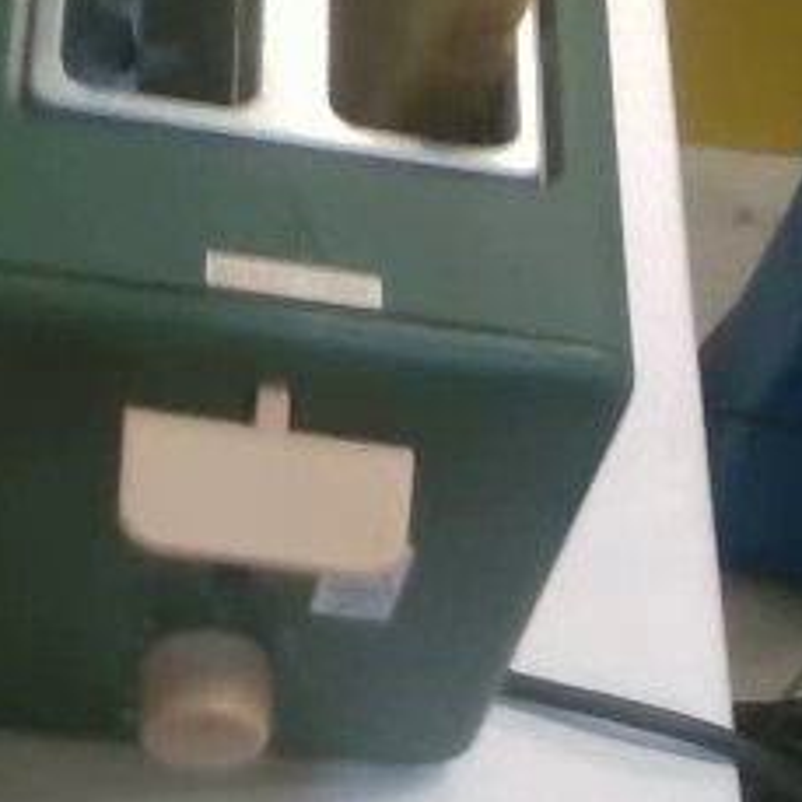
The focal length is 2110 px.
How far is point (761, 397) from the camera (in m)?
1.106
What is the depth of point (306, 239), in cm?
36.3
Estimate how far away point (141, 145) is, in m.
0.365
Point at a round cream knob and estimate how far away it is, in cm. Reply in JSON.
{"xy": [204, 702], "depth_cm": 43.1}
